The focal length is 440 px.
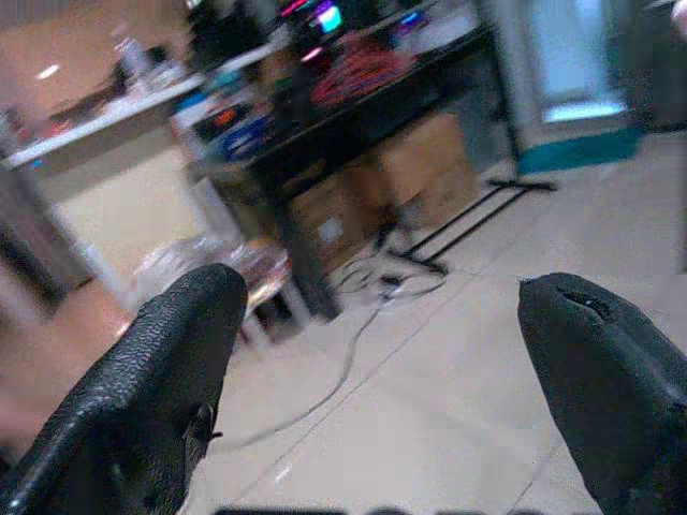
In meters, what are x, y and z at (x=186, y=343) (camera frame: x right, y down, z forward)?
(-0.026, 0.014, 0.070)

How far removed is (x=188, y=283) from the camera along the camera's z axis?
0.288ft

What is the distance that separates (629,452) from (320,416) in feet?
4.307

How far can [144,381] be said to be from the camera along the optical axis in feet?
0.202

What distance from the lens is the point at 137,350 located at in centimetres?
6.3

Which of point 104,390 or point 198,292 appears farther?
point 198,292

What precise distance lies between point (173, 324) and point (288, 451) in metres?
1.294

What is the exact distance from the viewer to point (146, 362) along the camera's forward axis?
63 millimetres

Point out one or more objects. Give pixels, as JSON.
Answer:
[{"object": "dark counter", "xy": [354, 97]}]

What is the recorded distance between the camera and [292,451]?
122.8cm

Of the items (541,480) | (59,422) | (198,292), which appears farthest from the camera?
(541,480)

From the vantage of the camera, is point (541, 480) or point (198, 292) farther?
point (541, 480)

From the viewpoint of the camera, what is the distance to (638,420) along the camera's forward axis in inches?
2.55

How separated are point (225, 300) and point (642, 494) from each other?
78 mm

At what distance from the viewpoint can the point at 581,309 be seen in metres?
0.078

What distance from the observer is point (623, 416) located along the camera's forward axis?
0.068 metres

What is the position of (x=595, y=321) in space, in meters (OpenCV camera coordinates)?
(0.042, 0.011, 0.074)

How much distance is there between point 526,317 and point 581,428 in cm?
2.7
